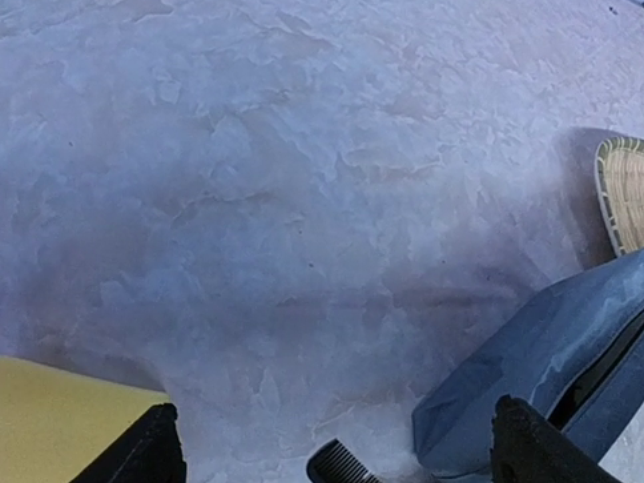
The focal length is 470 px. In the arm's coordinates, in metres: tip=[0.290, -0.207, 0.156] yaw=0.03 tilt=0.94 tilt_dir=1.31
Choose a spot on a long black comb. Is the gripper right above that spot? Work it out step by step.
Long black comb: at (337, 474)
Spot straight below the gripper: (233, 411)
Error right in the picture ≈ 0.056 m
Error up in the picture ≈ -0.037 m
Picture right, in the arm's axes = (cos(yaw), sin(yaw)) = (cos(0.03), sin(0.03)) = (1.000, 0.030)
Picture up, in the arm's axes = (-sin(yaw), cos(yaw)) = (-0.030, 1.000)
Move = error right × picture right + error up × picture up = 0.056 × (1.000, 0.030) + (-0.037) × (-0.030, 1.000) = (0.057, -0.035) m
New position = tip + move = (0.290, -0.207) + (0.057, -0.035) = (0.347, -0.242) m
Length of the move = √(0.057² + (-0.035)²) = 0.067 m
Lined up (within 0.02 m)? 0.067 ≥ 0.02, so no
